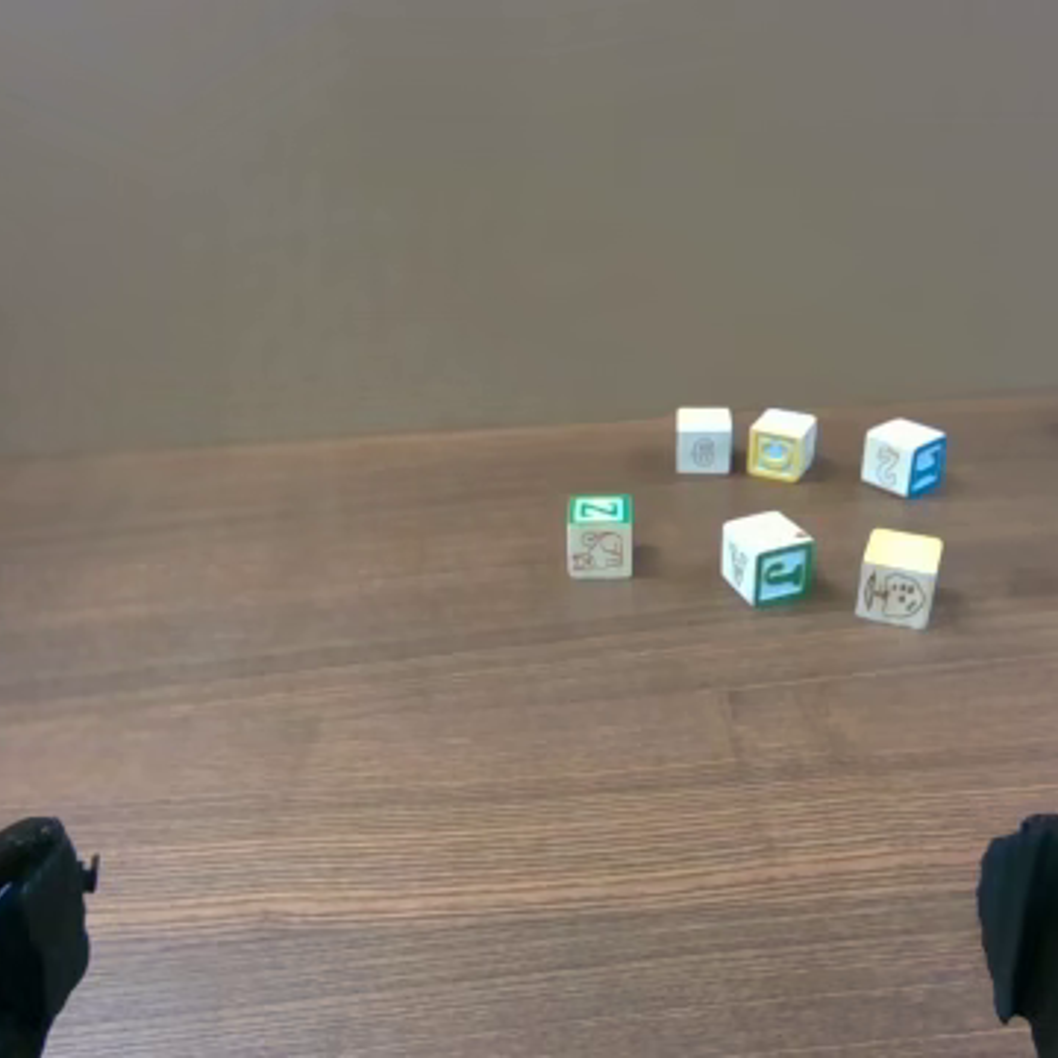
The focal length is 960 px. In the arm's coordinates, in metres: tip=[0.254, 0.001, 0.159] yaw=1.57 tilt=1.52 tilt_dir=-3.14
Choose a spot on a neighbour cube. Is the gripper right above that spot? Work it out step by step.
Neighbour cube: at (765, 542)
Spot straight below the gripper: below the picture
Gap right in the picture ≈ 0.091 m
Gap up in the picture ≈ 0.305 m
Picture right, in the arm's axes = (cos(yaw), sin(yaw)) = (cos(1.57), sin(1.57)) = (0.001, 1.000)
Picture up, in the arm's axes = (-sin(yaw), cos(yaw)) = (-1.000, 0.001)
Move = gap right · picture right + gap up · picture up = 0.091 · (0.001, 1.000) + 0.305 · (-1.000, 0.001) = (-0.305, 0.091) m
New position = tip + move = (0.254, 0.001) + (-0.305, 0.091) = (-0.051, 0.092) m
Distance to move = √((-0.305)² + 0.091²) = 0.318 m
Lined up (within 0.02 m)? 0.318 ≥ 0.02, so no
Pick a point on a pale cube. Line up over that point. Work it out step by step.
Pale cube: at (903, 556)
Spot straight below the gripper: below the picture
Gap right in the picture ≈ 0.147 m
Gap up in the picture ≈ 0.286 m
Picture right, in the arm's axes = (cos(yaw), sin(yaw)) = (cos(1.57), sin(1.57)) = (0.001, 1.000)
Picture up, in the arm's axes = (-sin(yaw), cos(yaw)) = (-1.000, 0.001)
Move = gap right · picture right + gap up · picture up = 0.147 · (0.001, 1.000) + 0.286 · (-1.000, 0.001) = (-0.286, 0.147) m
New position = tip + move = (0.254, 0.001) + (-0.286, 0.147) = (-0.032, 0.148) m
Distance to move = √((-0.286)² + 0.147²) = 0.322 m
Lined up to begin with (within 0.02 m)? 0.322 ≥ 0.02, so no
